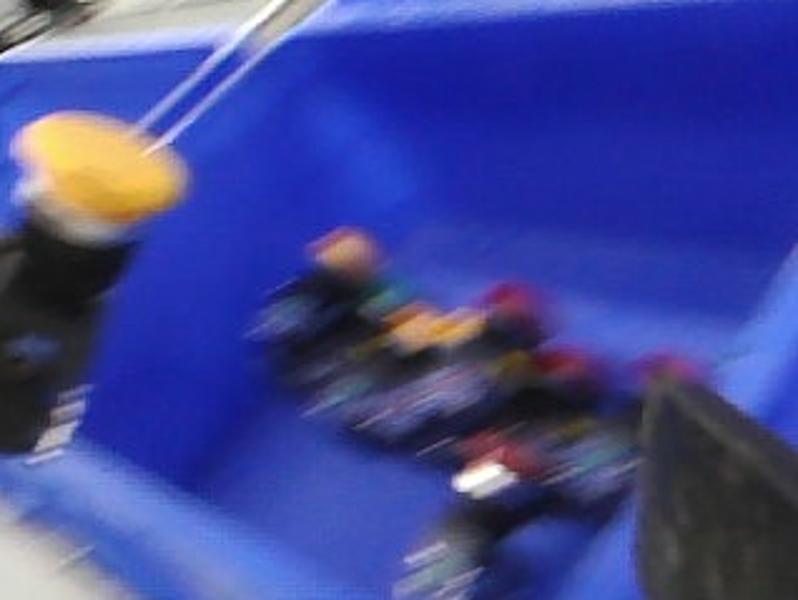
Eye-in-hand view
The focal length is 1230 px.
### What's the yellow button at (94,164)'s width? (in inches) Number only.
1.5

